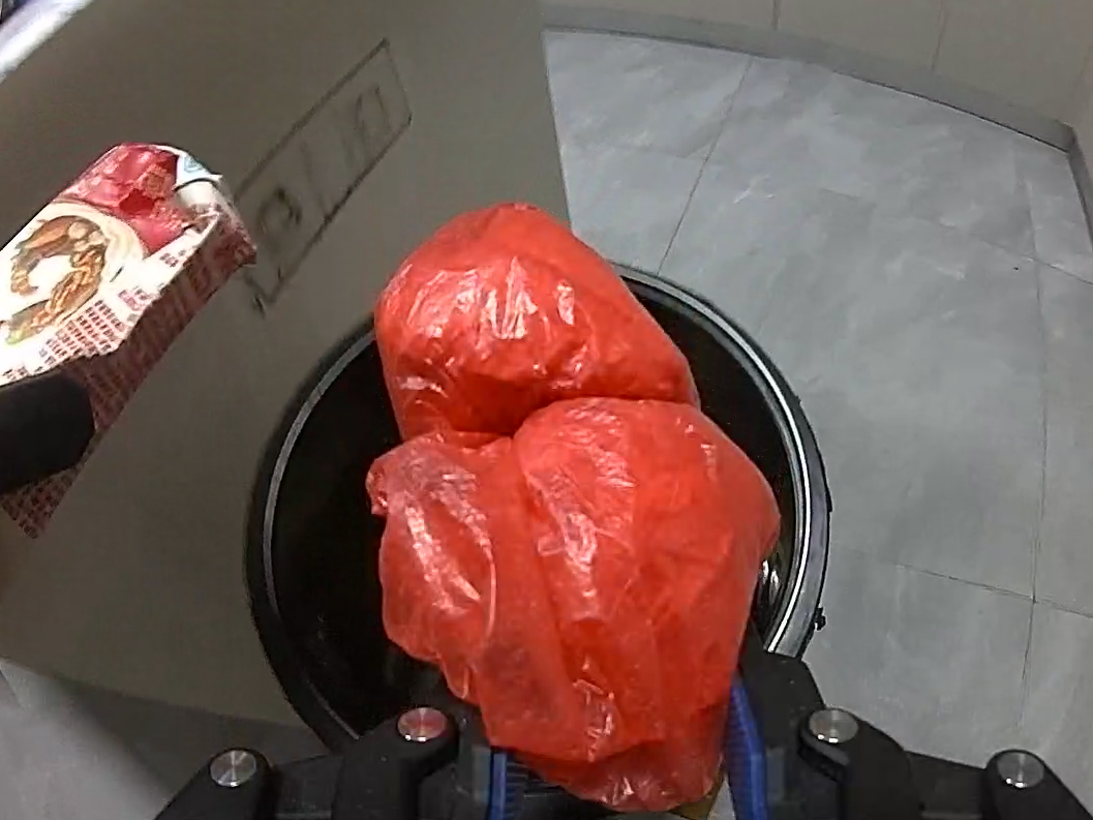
Operator: Report the depth value at the red bag at (502, 319).
a) 0.099m b) 0.046m
Robot: a
Operator: Exceeds 0.018m in width: the red bag at (502, 319)?
a) No b) Yes
Robot: b
